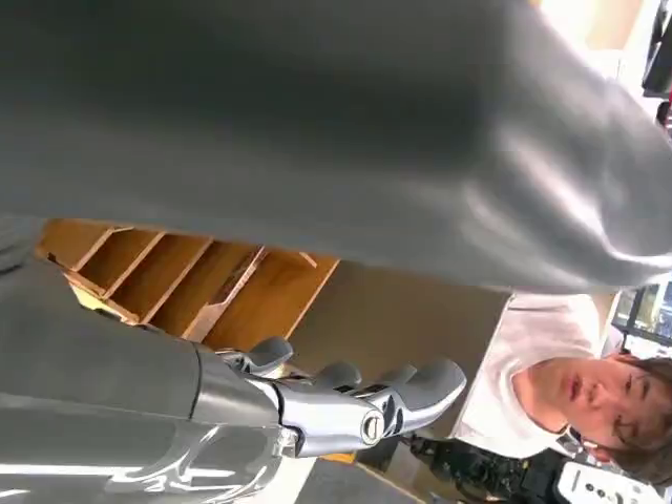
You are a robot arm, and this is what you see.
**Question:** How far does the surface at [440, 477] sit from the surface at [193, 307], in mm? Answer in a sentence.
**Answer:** A straight line from the surface at [193, 307] to the surface at [440, 477] would be 2039 mm long.

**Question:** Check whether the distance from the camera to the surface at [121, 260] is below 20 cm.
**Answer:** nope

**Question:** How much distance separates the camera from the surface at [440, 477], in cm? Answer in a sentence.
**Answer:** The surface at [440, 477] has a depth from the camera of 199.9 cm.

